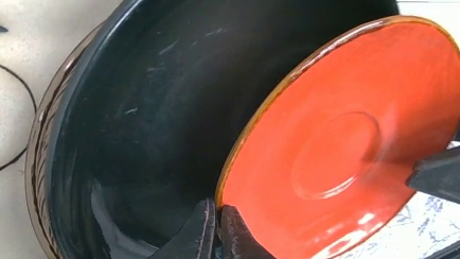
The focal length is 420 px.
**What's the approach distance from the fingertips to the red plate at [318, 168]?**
23 mm

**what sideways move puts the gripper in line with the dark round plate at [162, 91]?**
left: 17 mm

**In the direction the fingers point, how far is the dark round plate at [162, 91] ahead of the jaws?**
17 mm

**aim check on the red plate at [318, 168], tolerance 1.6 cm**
nope

